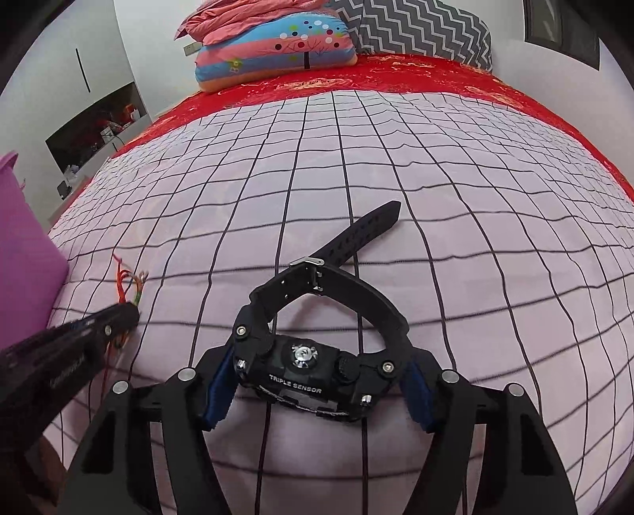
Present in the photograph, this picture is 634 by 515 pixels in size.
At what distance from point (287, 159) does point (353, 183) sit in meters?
0.086

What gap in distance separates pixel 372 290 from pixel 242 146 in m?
0.270

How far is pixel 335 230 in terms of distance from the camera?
0.163 m

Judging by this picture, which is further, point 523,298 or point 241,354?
point 523,298

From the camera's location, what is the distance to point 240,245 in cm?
16.6

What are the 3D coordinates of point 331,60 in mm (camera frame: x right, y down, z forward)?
(48, -780, 655)

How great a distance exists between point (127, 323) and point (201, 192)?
15.0 cm

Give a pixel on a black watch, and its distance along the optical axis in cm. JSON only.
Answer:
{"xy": [305, 368], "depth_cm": 8.1}

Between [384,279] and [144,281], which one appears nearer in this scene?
[384,279]

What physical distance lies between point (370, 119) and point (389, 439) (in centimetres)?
35.5

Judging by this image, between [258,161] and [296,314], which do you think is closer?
[296,314]

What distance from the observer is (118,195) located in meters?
0.269

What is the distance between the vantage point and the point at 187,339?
5.03 inches

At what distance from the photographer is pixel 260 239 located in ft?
0.547

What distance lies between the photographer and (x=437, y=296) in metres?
0.126

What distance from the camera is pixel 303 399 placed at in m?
0.086

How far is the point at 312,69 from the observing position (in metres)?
0.690

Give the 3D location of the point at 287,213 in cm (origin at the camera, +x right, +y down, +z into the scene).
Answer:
(-2.4, -4.2, 17.9)
